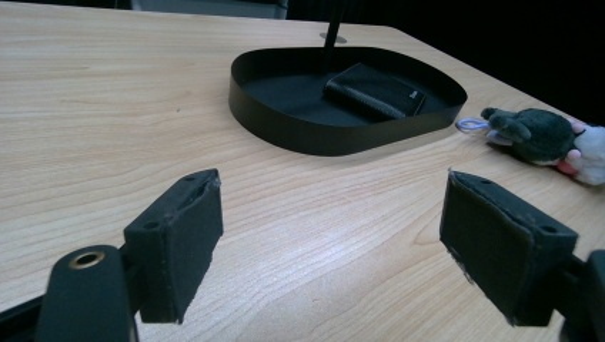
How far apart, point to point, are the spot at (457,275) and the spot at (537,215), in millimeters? 141
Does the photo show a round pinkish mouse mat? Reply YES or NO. NO
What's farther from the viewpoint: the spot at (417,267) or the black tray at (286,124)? black tray at (286,124)
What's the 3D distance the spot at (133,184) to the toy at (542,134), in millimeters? 369
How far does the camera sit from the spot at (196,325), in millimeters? 137
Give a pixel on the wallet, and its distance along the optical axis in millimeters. (375,90), 337 mm
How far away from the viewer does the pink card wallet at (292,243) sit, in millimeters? not in frame
